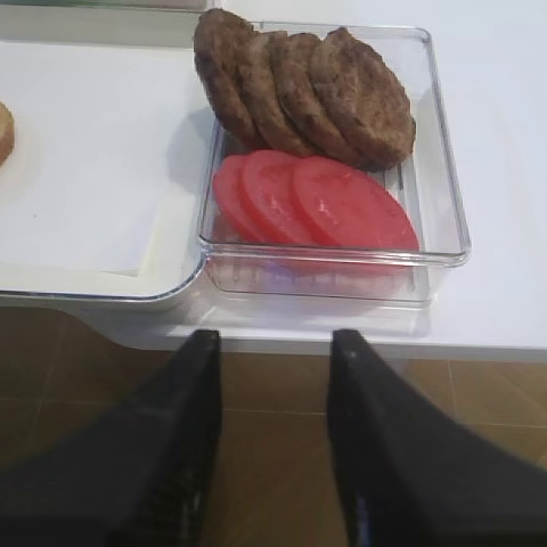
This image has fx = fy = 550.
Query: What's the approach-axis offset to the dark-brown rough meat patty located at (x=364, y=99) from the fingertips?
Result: 10 inches
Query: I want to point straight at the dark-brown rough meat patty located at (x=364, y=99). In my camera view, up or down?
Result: Up
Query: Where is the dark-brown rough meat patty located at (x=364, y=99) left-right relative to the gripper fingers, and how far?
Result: Right 2 inches
